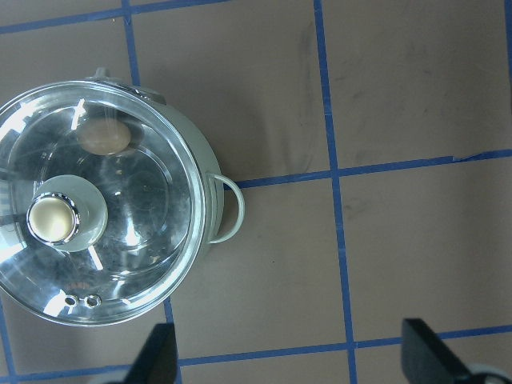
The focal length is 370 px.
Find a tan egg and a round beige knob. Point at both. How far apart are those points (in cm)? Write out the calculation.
Tan egg: pixel (102, 136), depth ≈ 41.3 cm
Round beige knob: pixel (52, 218), depth ≈ 30.0 cm
Gap in the image plane ≈ 8.3 cm
Depth gap = 41.3 − 30.0 = 11.3 cm
Straight-line distance = √(gap in the image plane² + depth gap²) = √(8.3² + 11.3²) = 14.0 cm
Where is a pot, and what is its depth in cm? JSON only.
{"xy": [113, 182], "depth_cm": 43.8}
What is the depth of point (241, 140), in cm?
48.1
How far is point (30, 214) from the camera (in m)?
0.30
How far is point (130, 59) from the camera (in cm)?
47.5
